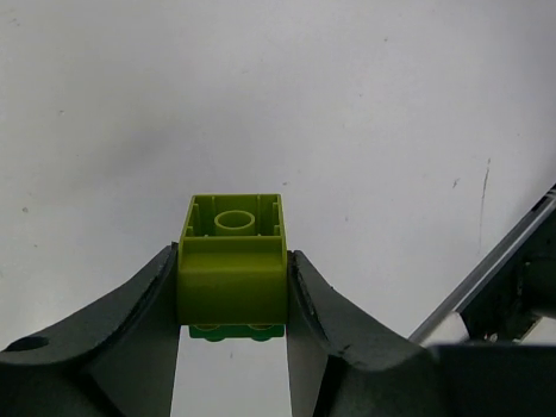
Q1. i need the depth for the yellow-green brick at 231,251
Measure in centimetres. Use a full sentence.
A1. The distance between the lens and the yellow-green brick at 231,251 is 14 cm.

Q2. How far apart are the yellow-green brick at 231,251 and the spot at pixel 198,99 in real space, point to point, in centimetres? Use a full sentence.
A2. The spot at pixel 198,99 lies at a distance from the yellow-green brick at 231,251 of about 21 cm.

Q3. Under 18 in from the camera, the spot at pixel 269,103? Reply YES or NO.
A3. YES

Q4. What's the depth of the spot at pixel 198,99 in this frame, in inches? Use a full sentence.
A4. The spot at pixel 198,99 has a depth from the camera of 13 in.

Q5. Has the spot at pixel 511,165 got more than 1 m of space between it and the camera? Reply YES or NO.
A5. NO

